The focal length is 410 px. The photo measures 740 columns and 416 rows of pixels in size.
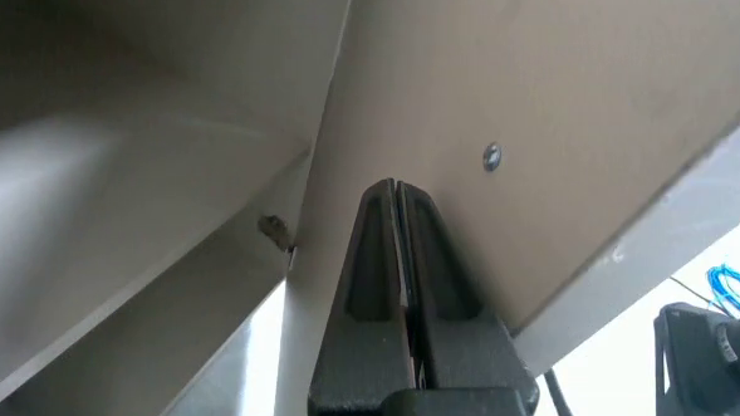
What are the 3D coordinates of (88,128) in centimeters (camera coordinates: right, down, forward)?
(-28.9, -8.1, 41.6)

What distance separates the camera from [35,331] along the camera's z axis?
10.51 inches

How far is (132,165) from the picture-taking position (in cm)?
40.2

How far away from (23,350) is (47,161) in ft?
0.62

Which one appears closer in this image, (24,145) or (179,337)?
(24,145)

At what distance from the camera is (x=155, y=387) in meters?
0.53

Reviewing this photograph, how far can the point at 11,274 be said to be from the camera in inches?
11.32

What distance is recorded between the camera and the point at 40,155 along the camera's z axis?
37.2 centimetres

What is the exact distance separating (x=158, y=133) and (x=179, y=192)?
9.6cm

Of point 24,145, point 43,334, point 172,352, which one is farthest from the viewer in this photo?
point 172,352

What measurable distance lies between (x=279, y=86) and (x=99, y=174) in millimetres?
223

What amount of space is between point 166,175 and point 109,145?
0.220ft

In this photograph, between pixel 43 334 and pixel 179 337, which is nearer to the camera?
pixel 43 334

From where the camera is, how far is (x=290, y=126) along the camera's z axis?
53.1cm

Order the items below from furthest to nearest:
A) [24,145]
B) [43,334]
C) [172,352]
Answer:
[172,352] → [24,145] → [43,334]

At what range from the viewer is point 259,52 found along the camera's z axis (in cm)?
48.6

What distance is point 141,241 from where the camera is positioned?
1.126 feet

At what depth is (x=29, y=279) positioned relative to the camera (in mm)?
289

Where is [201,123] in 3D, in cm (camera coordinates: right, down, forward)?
(-20.0, -10.0, 48.7)

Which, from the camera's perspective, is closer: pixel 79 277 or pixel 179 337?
pixel 79 277

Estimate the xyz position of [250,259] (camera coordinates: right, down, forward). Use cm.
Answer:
(-21.0, 9.1, 71.7)

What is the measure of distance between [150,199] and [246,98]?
21.0 cm

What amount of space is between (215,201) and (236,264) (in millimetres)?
322
